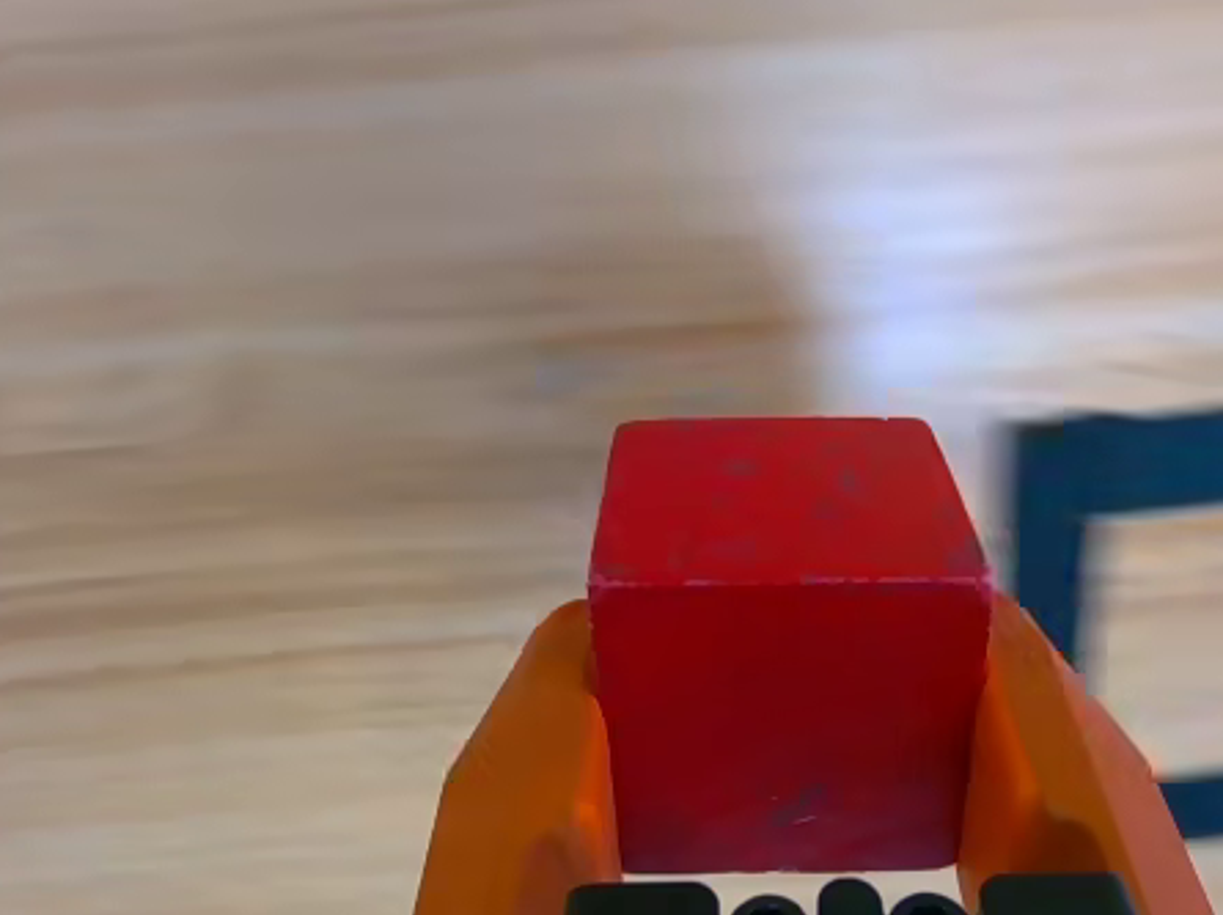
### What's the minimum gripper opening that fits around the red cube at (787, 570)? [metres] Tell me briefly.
A grasp on the red cube at (787, 570) requires a jaw opening of about 0.040 m.

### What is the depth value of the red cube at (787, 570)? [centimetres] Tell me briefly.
Relative to the camera, the red cube at (787, 570) sits at a depth of 11.0 cm.

